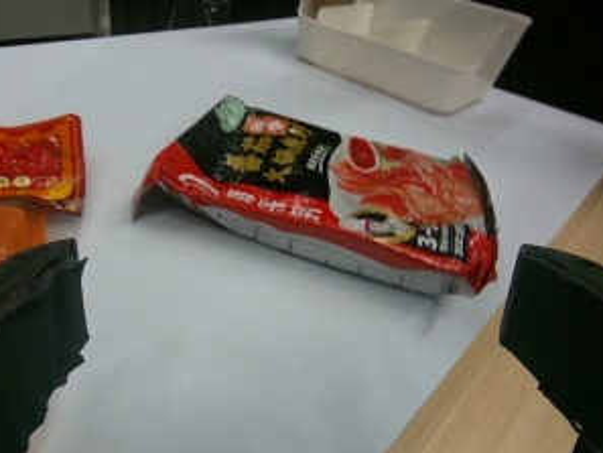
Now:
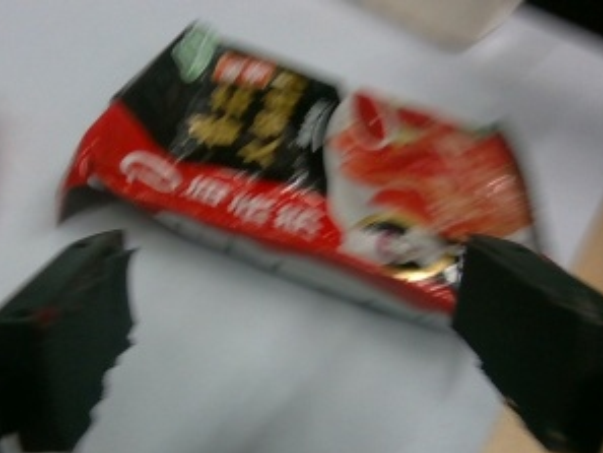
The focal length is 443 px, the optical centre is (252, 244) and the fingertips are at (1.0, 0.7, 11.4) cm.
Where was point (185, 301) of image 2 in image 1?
[224, 268]
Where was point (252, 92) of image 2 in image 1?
[273, 137]
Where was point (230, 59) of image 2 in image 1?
[256, 117]
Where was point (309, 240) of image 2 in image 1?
[315, 222]
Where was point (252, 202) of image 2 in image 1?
[273, 203]
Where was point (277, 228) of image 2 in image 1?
[291, 216]
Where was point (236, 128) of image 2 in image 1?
[262, 160]
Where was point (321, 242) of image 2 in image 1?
[324, 223]
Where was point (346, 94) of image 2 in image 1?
[345, 138]
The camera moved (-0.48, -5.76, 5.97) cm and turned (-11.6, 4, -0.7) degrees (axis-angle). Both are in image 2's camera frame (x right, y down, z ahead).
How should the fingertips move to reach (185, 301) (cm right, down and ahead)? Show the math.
Match in image 1: (224, 268)
Lens distortion: small
Without the rotation = (224, 268) rotated by (11.6, -4, 0.7) degrees = (192, 177)
Parallax in y = 177 − 301 = -124 px
Pixels from centre = 177 − 244 = -67 px
Depth = (focal length × move down − pixels from centre × move ahead) / parallax = (443 × (-5.76) − (-67) × 5.97) / (-124) = (-2551.68 − (-399.99)) / (-124) = -2151.69 / (-124) = 17.4 cm
Right of the camera = (x − centre x) × depth / focal length = (185 − 252) × 17.4 / 443 = -2.6 cm
Down from the camera = (y − centre y) × depth / focal length = (301 − 244) × 17.4 / 443 = 2.2 cm
Offset = (right, down, depth) − fingertips = (-2.6, 2.2, 17.4) − (1.0, 0.7, 11.4) = (-3.6, 1.5, 6.0) cm
Would the fingertips close on that exact spot? no
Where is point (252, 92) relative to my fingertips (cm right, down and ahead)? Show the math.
Match in image 1: (273, 137)
Lens distortion: small
Without the rotation = (273, 137) rotated by (11.6, -4, 0.7) degrees = (244, 36)
Parallax in y = 36 − 92 = -56 px
Pixels from centre = 36 − 244 = -208 px
Depth = (focal length × move down − pixels from centre × move ahead) / parallax = (443 × (-5.76) − (-208) × 5.97) / (-56) = (-2551.68 − (-1241.76)) / (-56) = -1309.92 / (-56) = 23.4 cm
Right of the camera = (x − centre x) × depth / focal length = (252 − 252) × 23.4 / 443 = 0.0 cm
Down from the camera = (y − centre y) × depth / focal length = (92 − 244) × 23.4 / 443 = -8.0 cm
Offset = (right, down, depth) − fingertips = (0.0, -8.0, 23.4) − (1.0, 0.7, 11.4) = (-1.0, -8.7, 12.0) cm
Would the fingertips close on that exact spot? no
